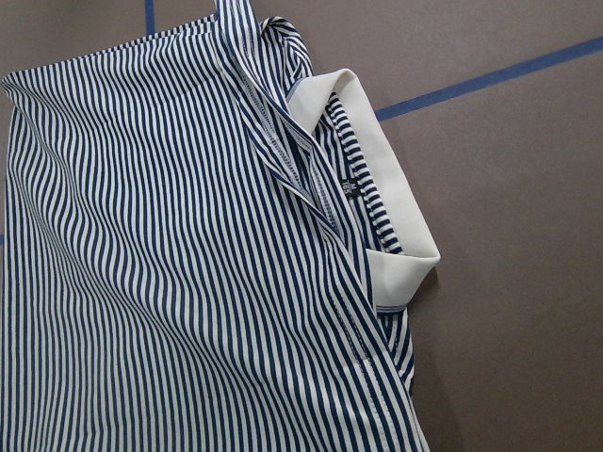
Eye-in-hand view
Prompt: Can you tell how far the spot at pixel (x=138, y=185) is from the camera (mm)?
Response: 366 millimeters

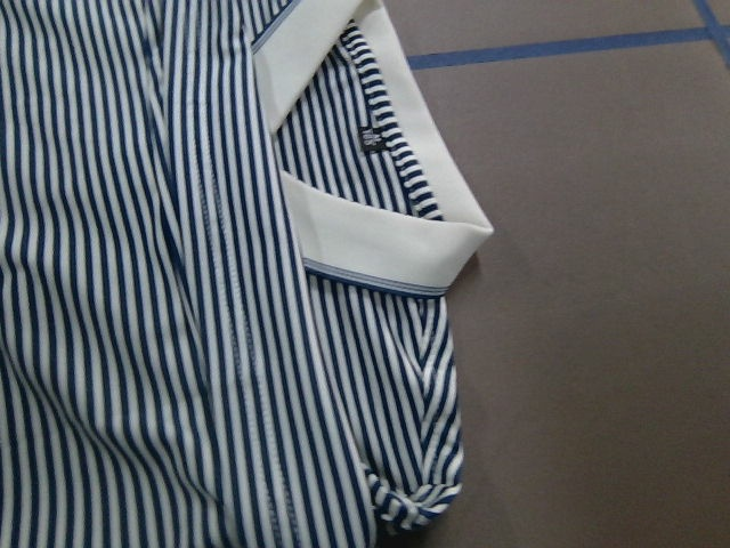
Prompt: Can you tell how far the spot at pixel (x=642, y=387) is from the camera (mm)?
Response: 249 millimeters

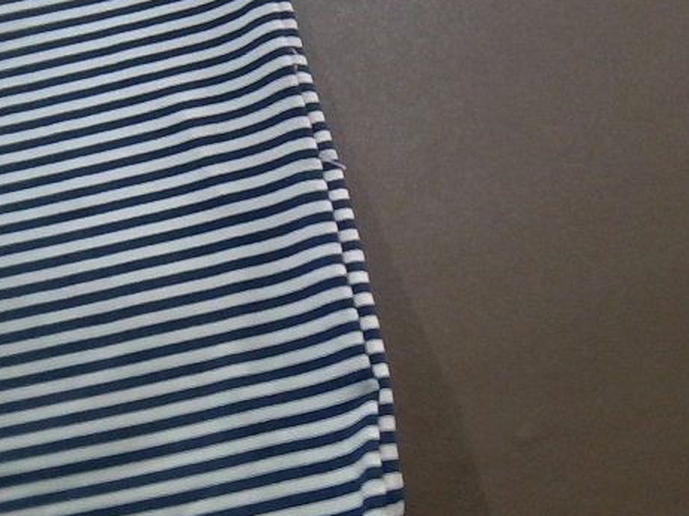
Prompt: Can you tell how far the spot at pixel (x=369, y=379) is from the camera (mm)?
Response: 174 millimeters

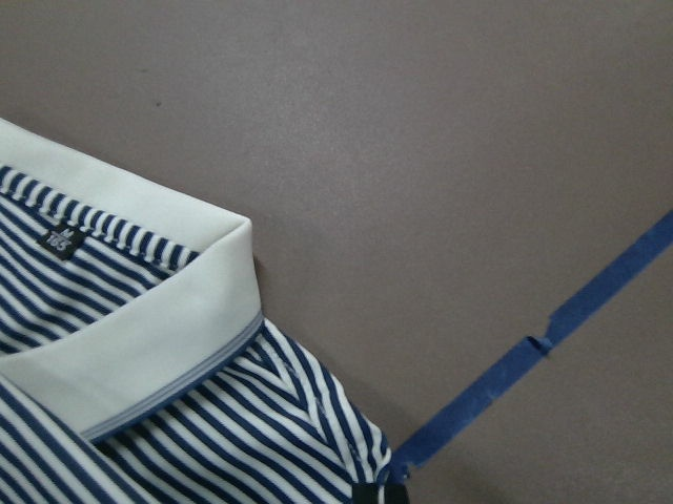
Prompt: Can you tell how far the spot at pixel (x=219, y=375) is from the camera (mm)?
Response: 181 millimeters

